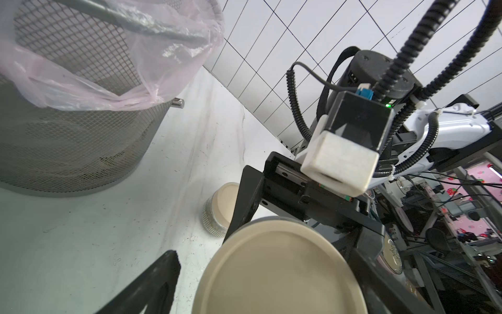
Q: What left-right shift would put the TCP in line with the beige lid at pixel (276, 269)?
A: right by 0.8 cm
